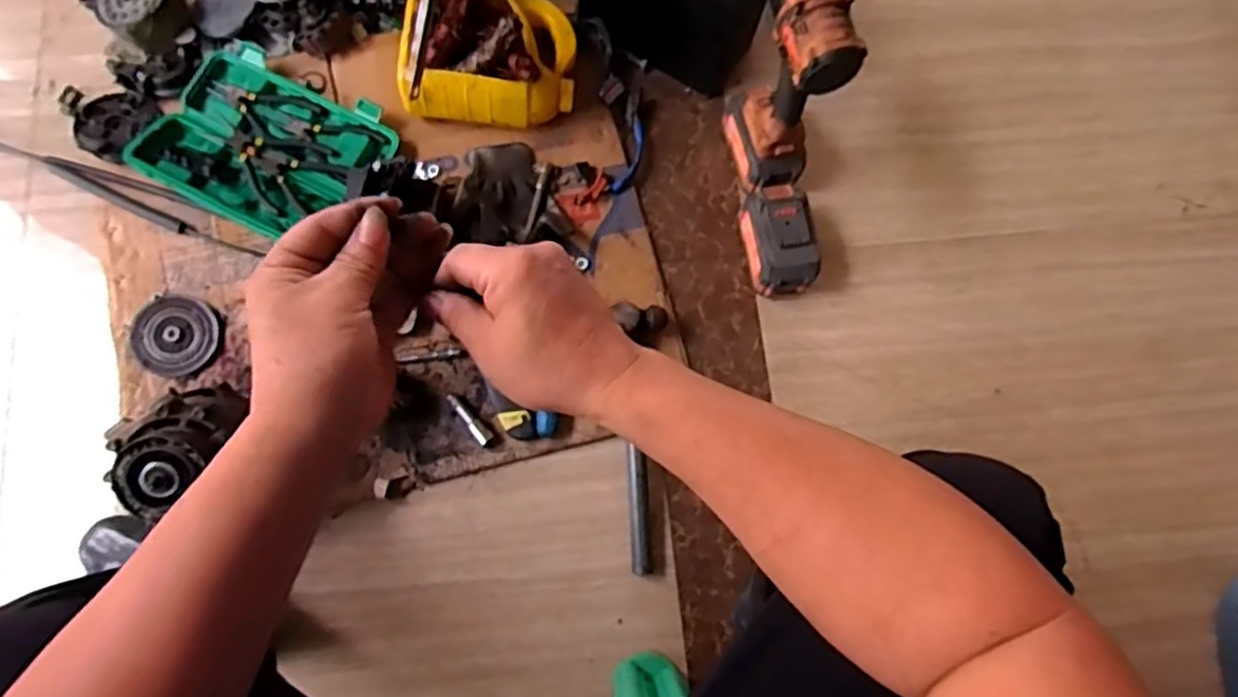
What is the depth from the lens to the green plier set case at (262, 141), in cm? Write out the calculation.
Opposite edges: (199, 66), (392, 158)
Real span across the view ≈ 27.8 cm
Span in pixels = √((392 - 199)² + (158 - 66)²) = 214 px
Focal length ≈ 700 px
Depth = focal length · real span / span in pixels = 700 · 27.8 / 214 = 90.9 cm
